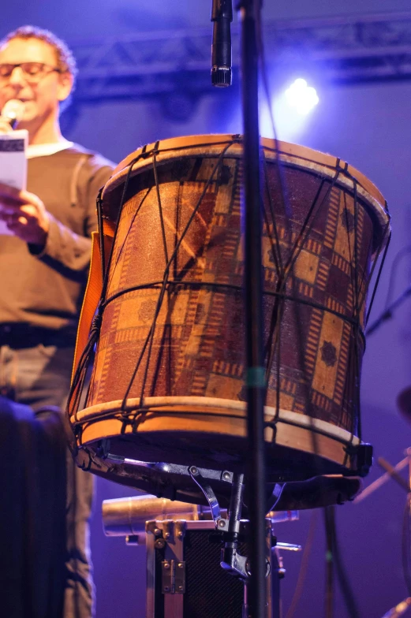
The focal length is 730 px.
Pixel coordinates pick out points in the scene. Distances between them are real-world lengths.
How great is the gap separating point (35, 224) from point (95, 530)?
217 cm

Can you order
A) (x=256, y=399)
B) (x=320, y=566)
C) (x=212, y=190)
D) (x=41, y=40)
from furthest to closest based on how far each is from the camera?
(x=320, y=566)
(x=41, y=40)
(x=212, y=190)
(x=256, y=399)

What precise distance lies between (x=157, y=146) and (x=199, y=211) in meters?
0.22

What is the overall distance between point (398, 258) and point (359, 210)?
2692mm

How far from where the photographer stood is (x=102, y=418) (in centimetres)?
160

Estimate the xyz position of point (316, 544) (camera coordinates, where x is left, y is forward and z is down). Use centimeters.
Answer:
(-62, 405, 131)

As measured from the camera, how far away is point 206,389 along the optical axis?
4.92 ft

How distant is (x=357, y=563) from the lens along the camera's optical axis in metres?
3.98

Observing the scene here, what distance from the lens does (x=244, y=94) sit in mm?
1250

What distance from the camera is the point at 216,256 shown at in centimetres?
161

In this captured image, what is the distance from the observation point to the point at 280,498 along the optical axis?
2068mm

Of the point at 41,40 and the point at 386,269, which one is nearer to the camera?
the point at 41,40

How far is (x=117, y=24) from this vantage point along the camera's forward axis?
4.92 metres

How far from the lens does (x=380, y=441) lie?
4227 millimetres

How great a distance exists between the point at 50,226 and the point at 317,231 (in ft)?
3.59

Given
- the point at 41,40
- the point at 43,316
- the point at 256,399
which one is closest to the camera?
the point at 256,399

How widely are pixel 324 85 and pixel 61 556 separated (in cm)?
350

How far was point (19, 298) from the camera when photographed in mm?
2586

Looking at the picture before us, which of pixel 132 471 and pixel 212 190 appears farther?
pixel 132 471

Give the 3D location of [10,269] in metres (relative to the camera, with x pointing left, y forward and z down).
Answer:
(0.71, 2.66, -0.14)

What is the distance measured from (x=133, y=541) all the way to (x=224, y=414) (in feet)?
4.29

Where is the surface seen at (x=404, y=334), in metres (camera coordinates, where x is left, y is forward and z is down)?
(-1.16, 4.25, 0.15)

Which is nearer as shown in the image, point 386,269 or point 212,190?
point 212,190
